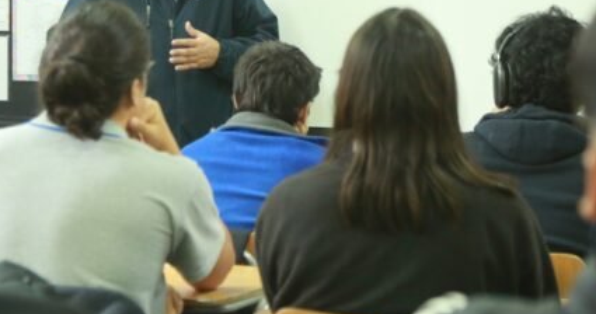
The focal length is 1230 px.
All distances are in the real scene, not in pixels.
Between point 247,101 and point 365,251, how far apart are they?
4.47 ft

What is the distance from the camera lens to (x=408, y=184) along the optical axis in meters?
2.23

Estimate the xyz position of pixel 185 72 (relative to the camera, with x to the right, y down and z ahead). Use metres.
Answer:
(-0.43, -0.32, 4.70)

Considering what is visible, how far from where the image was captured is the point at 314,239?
230cm

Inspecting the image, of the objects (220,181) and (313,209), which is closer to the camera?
(313,209)

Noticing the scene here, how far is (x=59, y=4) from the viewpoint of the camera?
522cm

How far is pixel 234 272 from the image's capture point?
116 inches

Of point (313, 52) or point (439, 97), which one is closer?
point (439, 97)

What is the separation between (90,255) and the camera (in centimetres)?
232

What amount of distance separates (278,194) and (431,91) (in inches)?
14.1

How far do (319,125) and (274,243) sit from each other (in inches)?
102

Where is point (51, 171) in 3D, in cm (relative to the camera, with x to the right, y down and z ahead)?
(-47, 3, 232)

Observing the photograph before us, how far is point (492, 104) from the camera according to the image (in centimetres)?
473

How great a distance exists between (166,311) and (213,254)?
15 cm

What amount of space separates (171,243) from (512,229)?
26.1 inches

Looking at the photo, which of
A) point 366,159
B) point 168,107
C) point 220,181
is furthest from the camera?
point 168,107

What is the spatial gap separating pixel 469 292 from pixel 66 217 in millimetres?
754

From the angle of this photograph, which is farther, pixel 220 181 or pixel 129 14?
pixel 220 181

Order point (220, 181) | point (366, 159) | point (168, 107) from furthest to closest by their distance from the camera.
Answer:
point (168, 107)
point (220, 181)
point (366, 159)

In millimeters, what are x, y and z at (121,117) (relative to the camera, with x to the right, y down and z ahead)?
(-352, -79, 2443)

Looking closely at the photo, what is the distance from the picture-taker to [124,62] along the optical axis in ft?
7.95

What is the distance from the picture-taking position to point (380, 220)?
7.34ft

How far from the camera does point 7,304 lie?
1.18 meters
